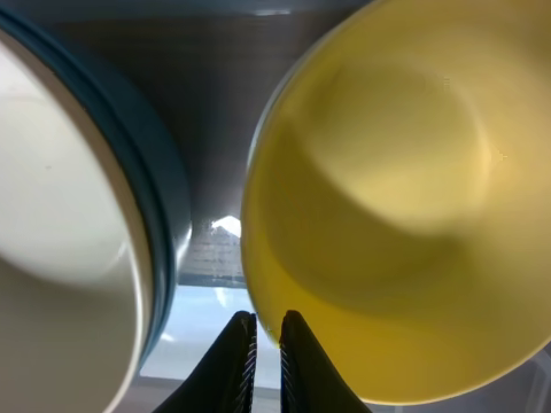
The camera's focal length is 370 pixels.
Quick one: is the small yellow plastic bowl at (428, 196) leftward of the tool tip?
No
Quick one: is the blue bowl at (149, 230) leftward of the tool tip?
Yes
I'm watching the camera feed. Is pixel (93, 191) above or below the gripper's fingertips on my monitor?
Above
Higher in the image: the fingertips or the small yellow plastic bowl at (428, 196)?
The small yellow plastic bowl at (428, 196)
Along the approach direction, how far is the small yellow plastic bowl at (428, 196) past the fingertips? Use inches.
2.7 in
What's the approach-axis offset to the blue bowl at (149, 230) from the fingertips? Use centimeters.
2.6 cm
